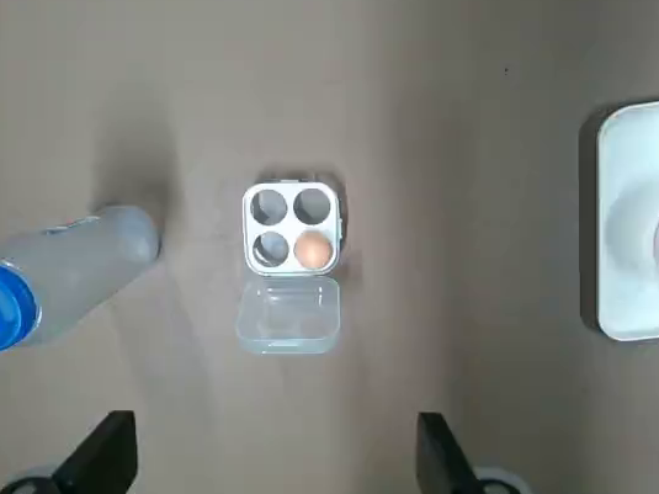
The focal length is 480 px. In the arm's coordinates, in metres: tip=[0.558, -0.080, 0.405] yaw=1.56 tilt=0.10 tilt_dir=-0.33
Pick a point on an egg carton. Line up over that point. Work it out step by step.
Egg carton: pixel (290, 227)
Where the gripper would land: (313, 237)
Error right in the picture ≈ -0.026 m
Error up in the picture ≈ 0.010 m
Picture right, in the arm's axes = (cos(yaw), sin(yaw)) = (cos(1.56), sin(1.56)) = (0.011, 1.000)
Picture up, in the arm's axes = (-sin(yaw), cos(yaw)) = (-1.000, 0.011)
Move = error right × picture right + error up × picture up = -0.026 × (0.011, 1.000) + 0.010 × (-1.000, 0.011) = (-0.010, -0.026) m
Goal = tip + move = (0.558, -0.080) + (-0.010, -0.026) = (0.548, -0.106) m
Length of the move = √((-0.010)² + (-0.026)²) = 0.028 m
Lined up to begin with (within 0.02 m)? 0.028 ≥ 0.02, so no
